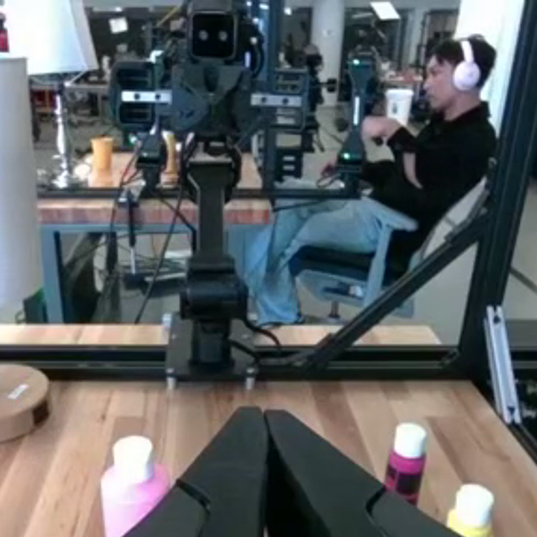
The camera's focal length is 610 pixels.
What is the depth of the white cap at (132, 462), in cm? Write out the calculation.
Actual size ≈ 3.2 cm
Opposite edges: (132, 436), (132, 483)
Size in pixels = 483 - 436 = 47 px
Distance = focal length · actual size / size in pixels = 610 · 3.2 / 47 = 41.5 cm
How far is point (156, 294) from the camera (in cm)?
291.1
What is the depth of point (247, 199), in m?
1.835
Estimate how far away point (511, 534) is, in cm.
57.0
